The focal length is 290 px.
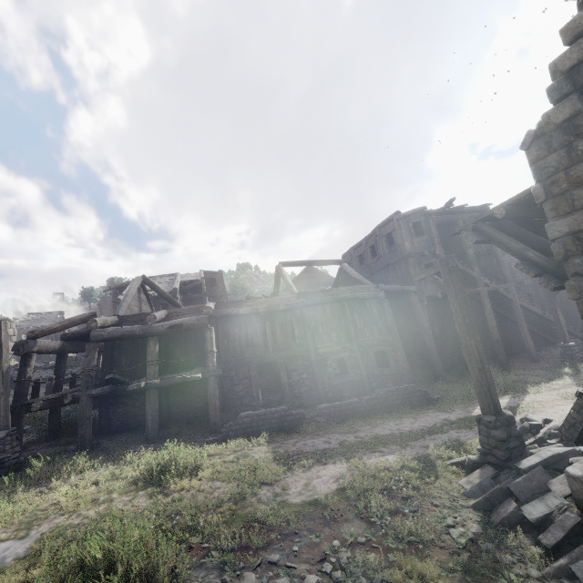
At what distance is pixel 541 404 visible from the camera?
10.1 metres

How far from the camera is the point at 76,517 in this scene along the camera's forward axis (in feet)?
19.3

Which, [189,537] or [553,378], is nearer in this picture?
[189,537]

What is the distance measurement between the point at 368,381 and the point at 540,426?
795cm

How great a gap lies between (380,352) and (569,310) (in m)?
17.7

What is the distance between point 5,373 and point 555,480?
48.3 ft

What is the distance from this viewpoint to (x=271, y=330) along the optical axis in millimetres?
15109

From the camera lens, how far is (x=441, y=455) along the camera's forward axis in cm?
710

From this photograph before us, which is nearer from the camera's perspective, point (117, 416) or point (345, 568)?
point (345, 568)

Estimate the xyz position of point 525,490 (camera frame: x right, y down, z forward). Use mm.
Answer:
(3879, 3305, 4840)

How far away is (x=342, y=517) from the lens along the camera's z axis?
526cm

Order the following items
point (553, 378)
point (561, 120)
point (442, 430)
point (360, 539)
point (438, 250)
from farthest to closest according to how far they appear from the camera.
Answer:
point (438, 250) > point (553, 378) > point (442, 430) > point (561, 120) > point (360, 539)

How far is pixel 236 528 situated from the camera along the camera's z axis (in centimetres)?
496

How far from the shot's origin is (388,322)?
16.3 metres

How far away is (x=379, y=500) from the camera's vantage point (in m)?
5.40

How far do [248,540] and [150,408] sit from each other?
7990mm

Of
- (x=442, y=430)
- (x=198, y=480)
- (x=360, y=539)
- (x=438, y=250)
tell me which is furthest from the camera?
(x=438, y=250)

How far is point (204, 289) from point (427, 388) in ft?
75.8

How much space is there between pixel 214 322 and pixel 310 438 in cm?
752

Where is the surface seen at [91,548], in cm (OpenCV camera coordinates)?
(-300, 386, 438)

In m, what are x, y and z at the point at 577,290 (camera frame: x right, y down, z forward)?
(5.58, -0.03, 5.70)

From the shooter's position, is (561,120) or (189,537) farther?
(561,120)

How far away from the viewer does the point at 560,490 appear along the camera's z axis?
4559 millimetres
